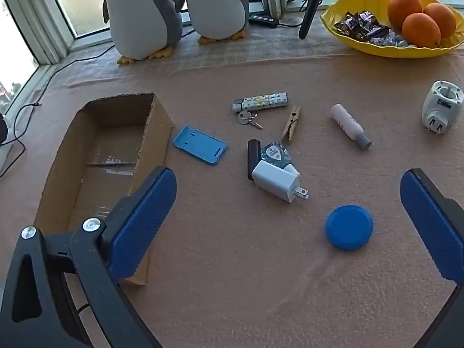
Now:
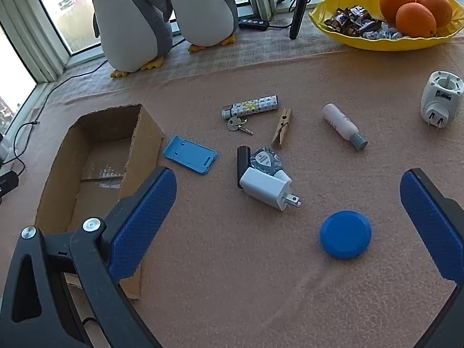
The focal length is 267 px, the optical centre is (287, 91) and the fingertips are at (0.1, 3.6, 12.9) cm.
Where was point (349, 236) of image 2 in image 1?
[352, 229]
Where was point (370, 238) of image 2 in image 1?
[371, 232]
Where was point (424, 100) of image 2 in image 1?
[426, 106]
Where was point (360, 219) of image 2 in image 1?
[363, 214]
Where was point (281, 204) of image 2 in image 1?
[290, 197]
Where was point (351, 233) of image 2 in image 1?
[355, 226]
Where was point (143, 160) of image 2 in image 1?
[154, 148]
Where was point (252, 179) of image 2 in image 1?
[263, 171]
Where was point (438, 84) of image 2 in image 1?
[440, 93]
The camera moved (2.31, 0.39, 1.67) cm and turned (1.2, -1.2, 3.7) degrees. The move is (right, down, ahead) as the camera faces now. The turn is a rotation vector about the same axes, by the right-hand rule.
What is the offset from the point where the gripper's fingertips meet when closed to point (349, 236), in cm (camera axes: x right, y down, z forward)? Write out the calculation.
Match in image 1: (352, 229)
Lens distortion: too large to triangulate
Depth by eye ≈ 21.8 cm
Right of the camera ≈ 5.8 cm
Down from the camera ≈ 13.5 cm
Offset = (right, down, depth) - fingertips = (5.8, 13.5, 21.8) - (0.1, 3.6, 12.9) = (5.7, 9.9, 8.9) cm
If I closed now, would that point be between the fingertips? no
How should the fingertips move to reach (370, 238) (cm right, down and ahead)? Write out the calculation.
Match in image 1: (371, 232)
Lens distortion: too large to triangulate
Depth by eye ≈ 21.3 cm
Right of the camera ≈ 7.8 cm
Down from the camera ≈ 13.7 cm
Offset = (right, down, depth) - fingertips = (7.8, 13.7, 21.3) - (0.1, 3.6, 12.9) = (7.7, 10.1, 8.4) cm
If I closed now, would that point be between the fingertips? no
